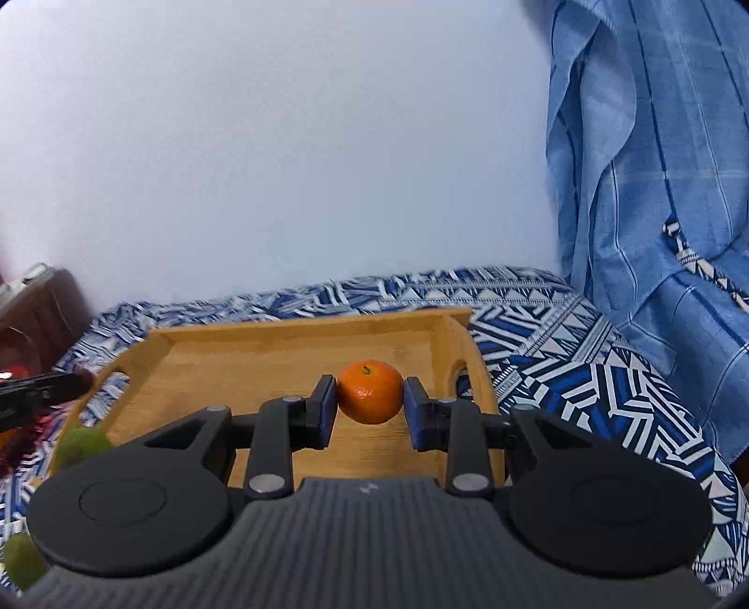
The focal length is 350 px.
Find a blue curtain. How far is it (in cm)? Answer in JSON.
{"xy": [656, 188], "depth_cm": 33.9}
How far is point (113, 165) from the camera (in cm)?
43.9
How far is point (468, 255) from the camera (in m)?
0.532
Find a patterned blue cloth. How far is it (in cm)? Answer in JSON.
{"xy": [562, 356], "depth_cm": 29.1}
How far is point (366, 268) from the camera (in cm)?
53.9
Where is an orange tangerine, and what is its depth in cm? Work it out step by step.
Pixel: (370, 391)
Endpoints: (369, 360), (372, 425)
Size in the image = sqrt((372 - 369)^2 + (425 - 360)^2) = 65 px
Real size ≈ 2.6 cm
Depth = focal length * real size / size in the image = 350 * 2.6 / 65 = 14.0 cm
